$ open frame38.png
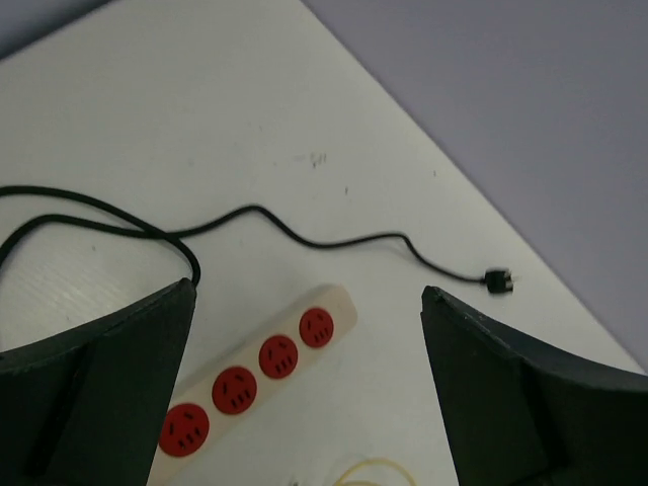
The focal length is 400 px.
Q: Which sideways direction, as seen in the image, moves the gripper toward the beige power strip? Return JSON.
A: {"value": "left"}
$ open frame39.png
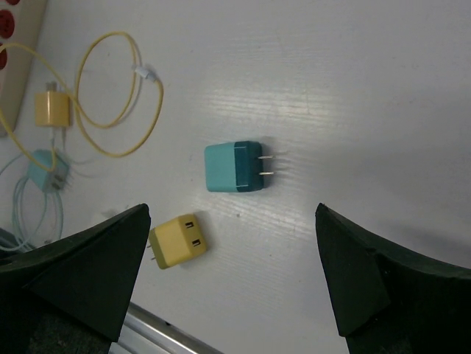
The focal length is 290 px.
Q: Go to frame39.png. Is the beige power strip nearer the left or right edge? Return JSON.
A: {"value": "left"}
